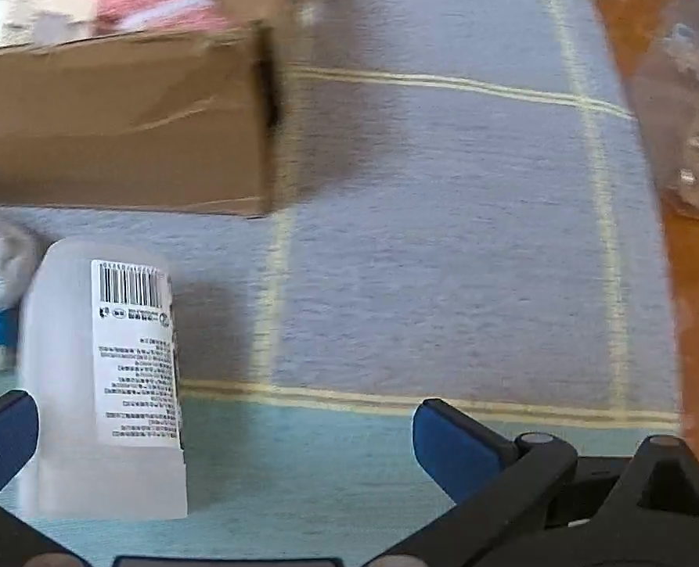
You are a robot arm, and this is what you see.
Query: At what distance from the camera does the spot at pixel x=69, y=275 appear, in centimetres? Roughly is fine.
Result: 15
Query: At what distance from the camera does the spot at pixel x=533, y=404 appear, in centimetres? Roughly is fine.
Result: 21
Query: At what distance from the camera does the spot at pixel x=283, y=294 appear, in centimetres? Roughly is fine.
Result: 22
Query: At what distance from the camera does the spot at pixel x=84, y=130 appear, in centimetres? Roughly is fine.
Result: 16
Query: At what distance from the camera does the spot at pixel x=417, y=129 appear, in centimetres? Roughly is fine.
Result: 26
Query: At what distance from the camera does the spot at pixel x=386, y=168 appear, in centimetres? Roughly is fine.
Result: 25
